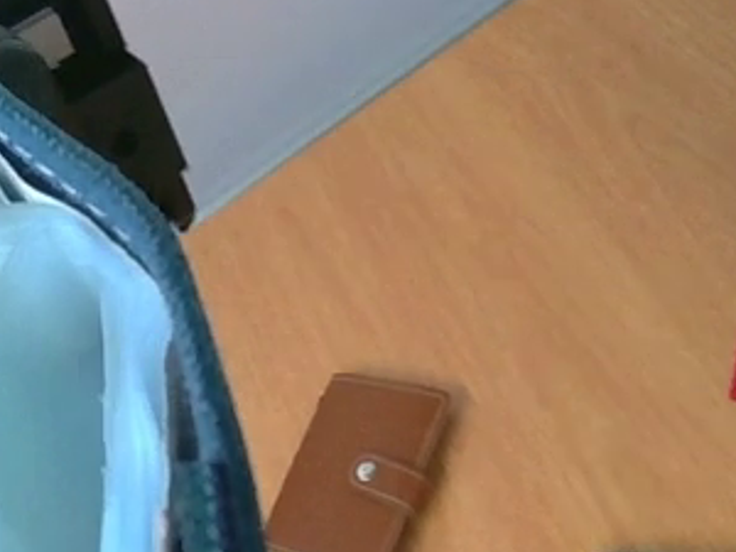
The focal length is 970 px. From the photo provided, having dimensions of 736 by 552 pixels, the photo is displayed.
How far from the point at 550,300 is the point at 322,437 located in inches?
5.37

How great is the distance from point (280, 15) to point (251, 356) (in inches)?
9.73

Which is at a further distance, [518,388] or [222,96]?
[222,96]

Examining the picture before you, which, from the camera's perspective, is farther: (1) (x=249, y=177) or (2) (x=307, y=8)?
(1) (x=249, y=177)

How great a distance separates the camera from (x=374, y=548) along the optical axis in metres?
0.46

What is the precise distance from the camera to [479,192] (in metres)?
0.57

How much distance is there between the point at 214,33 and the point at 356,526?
36.6 cm

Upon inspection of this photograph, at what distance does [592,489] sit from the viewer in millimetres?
445

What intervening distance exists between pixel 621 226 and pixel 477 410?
0.395 ft

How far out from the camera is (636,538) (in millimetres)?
424

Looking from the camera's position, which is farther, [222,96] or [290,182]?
[222,96]

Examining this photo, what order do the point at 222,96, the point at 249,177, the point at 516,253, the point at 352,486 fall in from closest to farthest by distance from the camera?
the point at 352,486
the point at 516,253
the point at 222,96
the point at 249,177

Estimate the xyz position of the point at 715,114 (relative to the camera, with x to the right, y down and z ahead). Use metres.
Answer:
(0.176, -0.081, 0.533)

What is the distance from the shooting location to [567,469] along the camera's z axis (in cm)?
45.5

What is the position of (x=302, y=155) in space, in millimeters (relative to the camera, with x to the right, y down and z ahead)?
(-45, -80, 665)

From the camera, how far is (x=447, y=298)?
0.54m

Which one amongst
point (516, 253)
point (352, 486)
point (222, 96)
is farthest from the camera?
point (222, 96)

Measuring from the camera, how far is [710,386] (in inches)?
17.68

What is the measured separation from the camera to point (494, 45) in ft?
2.09

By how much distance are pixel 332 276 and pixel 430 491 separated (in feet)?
0.54

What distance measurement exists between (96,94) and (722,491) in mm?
329

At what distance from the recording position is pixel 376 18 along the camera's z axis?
0.71m

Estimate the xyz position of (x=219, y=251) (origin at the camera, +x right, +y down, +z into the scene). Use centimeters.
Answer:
(-10.1, -1.6, 64.9)
